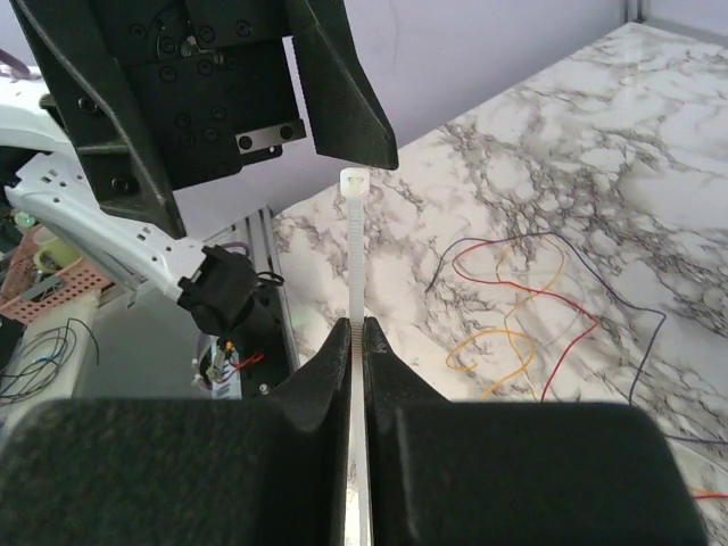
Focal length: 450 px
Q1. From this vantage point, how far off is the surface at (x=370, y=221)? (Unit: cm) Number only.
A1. 67.5

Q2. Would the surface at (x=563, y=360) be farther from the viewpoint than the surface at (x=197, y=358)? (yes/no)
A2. No.

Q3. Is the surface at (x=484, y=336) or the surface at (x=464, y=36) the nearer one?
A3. surface at (x=484, y=336)

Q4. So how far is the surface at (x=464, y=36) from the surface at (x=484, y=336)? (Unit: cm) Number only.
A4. 52.1

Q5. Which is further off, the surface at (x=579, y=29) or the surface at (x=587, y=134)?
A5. surface at (x=579, y=29)

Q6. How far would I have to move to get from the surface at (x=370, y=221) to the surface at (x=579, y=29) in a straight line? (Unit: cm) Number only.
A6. 50.9

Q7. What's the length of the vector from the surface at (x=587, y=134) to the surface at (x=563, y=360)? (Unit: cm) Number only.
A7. 35.0

